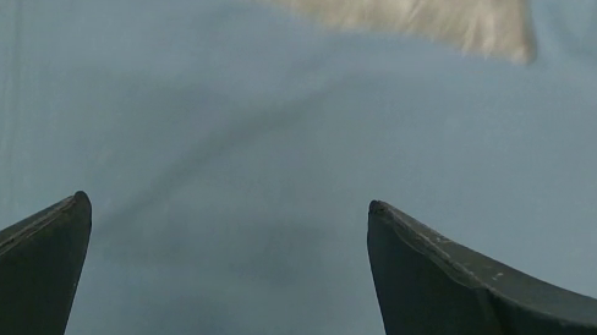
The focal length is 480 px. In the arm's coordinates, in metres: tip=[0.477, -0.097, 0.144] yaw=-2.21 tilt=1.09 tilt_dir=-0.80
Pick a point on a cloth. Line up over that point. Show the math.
Cloth: pixel (230, 131)
Spot straight below the gripper: (169, 223)
Error right in the image ≈ 0.034 m
Error up in the image ≈ 0.055 m
Image right, in the arm's axes = (cos(yaw), sin(yaw)) = (cos(-2.21), sin(-2.21)) = (-0.597, -0.803)
Image up, in the arm's axes = (-sin(yaw), cos(yaw)) = (0.803, -0.597)
Move = error right × image right + error up × image up = 0.034 × (-0.597, -0.803) + 0.055 × (0.803, -0.597) = (0.024, -0.060) m
Target = tip + move = (0.477, -0.097) + (0.024, -0.060) = (0.501, -0.157) m
Distance to move = √(0.024² + (-0.060)²) = 0.065 m
Already lined up (within 0.02 m)? 0.065 ≥ 0.02, so no
